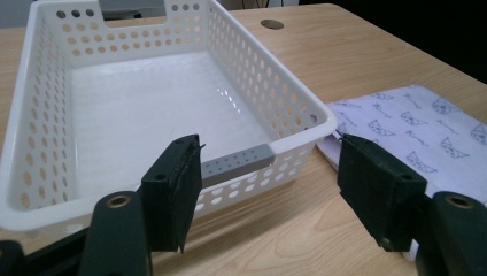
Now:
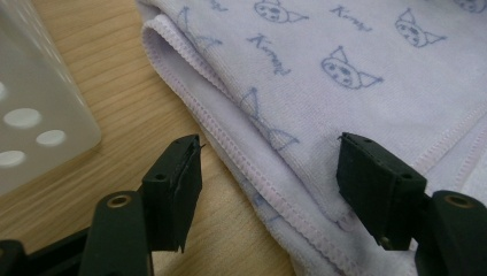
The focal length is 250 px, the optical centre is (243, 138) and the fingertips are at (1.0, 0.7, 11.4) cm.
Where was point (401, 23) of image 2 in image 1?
[443, 144]
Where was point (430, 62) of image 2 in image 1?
[462, 166]
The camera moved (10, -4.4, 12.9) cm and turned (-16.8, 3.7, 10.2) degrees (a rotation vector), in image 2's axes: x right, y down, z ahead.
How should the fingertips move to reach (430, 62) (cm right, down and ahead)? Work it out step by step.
In image 1: (462, 166)
Lens distortion: small
Corrected for the turn = (462, 166) rotated by (16.8, -3.7, -10.2) degrees = (436, 55)
Shift in y = 55 - 62 = -7 px, too small to triangulate
Depth ≈ 13.1 cm
Right of the camera = (x - centre x) · depth / focal length = (430 - 243) · 13.1 / 250 = 9.8 cm
Down from the camera = (y - centre y) · depth / focal length = (62 - 138) · 13.1 / 250 = -4.0 cm
Offset = (right, down, depth) - fingertips = (9.8, -4.0, 13.1) - (1.0, 0.7, 11.4) = (8.8, -4.7, 1.7) cm
Between the fingers? no
